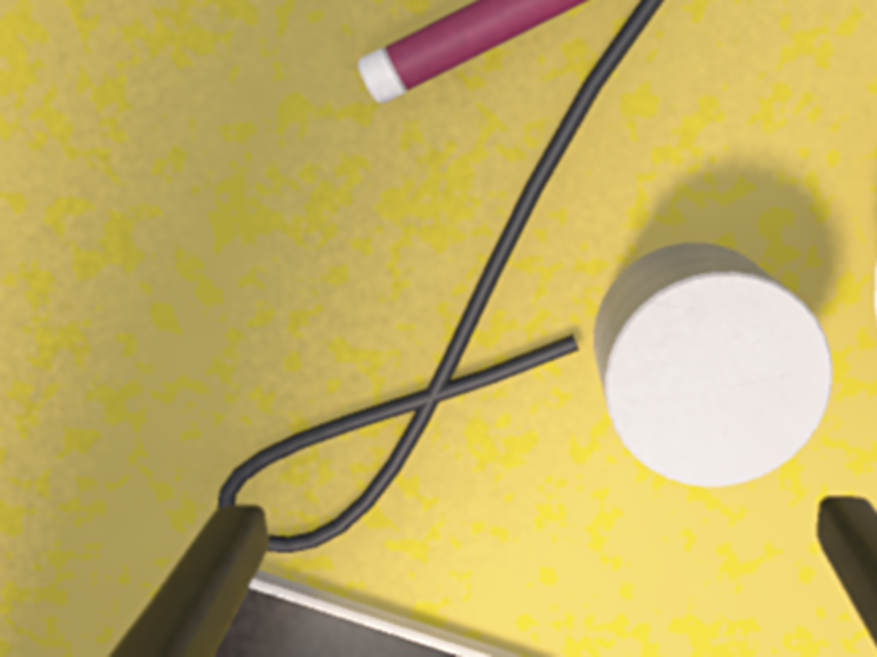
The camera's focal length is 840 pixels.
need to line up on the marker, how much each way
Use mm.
Left: 10 mm, then up: 62 mm
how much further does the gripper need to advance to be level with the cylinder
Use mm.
102 mm
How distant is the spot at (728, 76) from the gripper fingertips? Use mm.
161 mm
